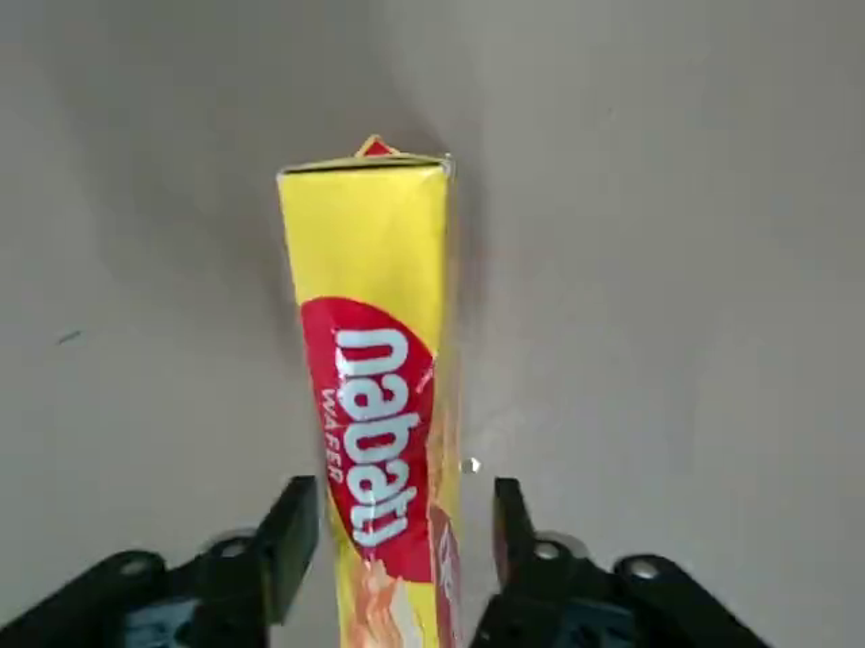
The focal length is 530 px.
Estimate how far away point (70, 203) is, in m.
0.19
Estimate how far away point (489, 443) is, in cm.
23.5
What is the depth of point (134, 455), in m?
0.23
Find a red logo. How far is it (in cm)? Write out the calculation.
Pixel: (371, 365)
Endpoints: (325, 446), (428, 432)
Size in pixels = √((428 − 325)² + (446 − 432)²) = 104 px
Real size ≈ 2.5 cm
Distance from the camera = focal length × real size ÷ size in pixels = 530 × 2.5 ÷ 104 = 12.7 cm
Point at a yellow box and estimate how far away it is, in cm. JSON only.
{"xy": [365, 216], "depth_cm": 10.7}
